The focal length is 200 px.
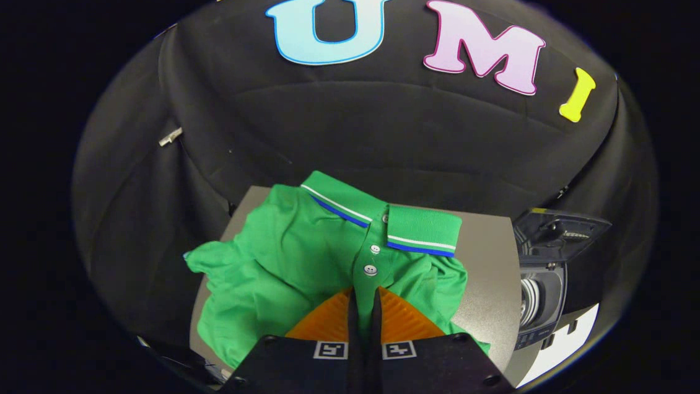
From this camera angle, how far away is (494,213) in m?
0.929

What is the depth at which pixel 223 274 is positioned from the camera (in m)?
0.160

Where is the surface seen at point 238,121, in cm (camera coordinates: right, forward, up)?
(-43.6, 64.7, 33.6)

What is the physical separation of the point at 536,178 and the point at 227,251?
3.676 feet

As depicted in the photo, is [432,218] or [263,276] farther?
[432,218]

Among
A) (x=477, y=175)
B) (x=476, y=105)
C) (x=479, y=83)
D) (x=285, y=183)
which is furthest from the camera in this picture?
(x=285, y=183)

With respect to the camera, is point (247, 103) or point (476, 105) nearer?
point (476, 105)

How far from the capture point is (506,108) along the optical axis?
1.489 feet

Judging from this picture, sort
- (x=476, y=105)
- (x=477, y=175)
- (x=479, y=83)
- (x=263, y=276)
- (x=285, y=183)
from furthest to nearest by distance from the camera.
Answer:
(x=285, y=183) → (x=477, y=175) → (x=476, y=105) → (x=479, y=83) → (x=263, y=276)

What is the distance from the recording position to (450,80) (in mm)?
442

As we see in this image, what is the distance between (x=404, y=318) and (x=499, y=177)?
0.896 m

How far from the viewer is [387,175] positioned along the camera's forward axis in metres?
0.820

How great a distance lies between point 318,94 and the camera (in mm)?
549

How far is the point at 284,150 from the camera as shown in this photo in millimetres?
765

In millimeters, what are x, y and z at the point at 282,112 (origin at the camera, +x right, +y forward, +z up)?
(-236, 613, 330)

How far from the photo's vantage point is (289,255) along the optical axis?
0.577ft

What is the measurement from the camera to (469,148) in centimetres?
63.3

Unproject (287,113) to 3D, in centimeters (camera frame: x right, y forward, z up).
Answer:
(-21.8, 61.5, 32.7)

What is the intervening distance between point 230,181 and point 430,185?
37.94 inches

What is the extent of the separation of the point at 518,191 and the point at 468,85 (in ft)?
2.218

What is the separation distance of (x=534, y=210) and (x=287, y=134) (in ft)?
4.380

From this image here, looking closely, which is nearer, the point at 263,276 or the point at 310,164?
the point at 263,276

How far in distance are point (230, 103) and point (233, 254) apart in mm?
693
